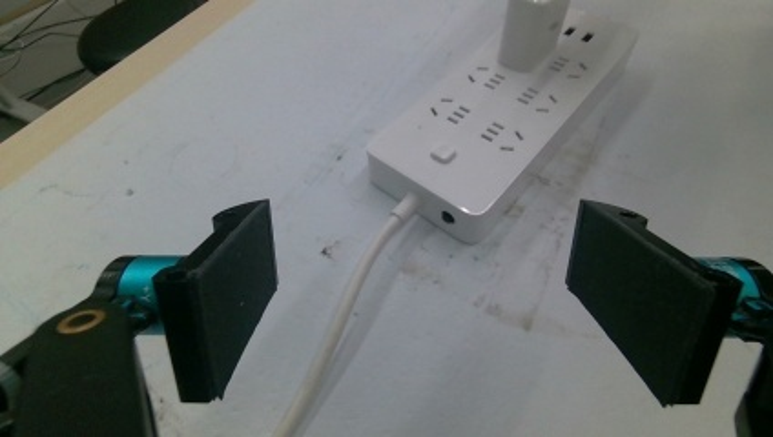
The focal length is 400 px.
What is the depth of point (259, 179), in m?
0.276
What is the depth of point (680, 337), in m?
0.071
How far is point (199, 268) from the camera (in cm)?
7.3
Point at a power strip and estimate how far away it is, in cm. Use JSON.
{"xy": [460, 153], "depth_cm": 23.5}
